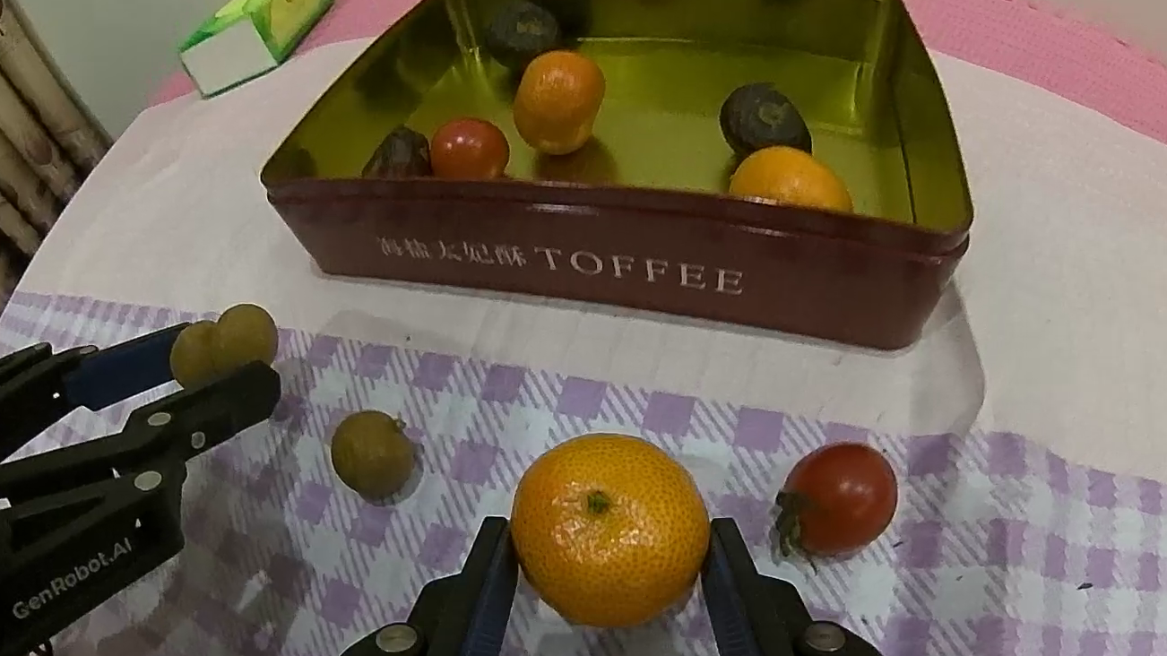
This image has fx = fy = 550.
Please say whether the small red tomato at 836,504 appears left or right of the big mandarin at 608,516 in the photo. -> right
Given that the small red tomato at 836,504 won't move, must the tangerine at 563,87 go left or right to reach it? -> right
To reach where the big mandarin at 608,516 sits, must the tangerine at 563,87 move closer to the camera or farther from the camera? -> closer
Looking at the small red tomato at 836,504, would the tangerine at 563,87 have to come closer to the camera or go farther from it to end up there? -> closer
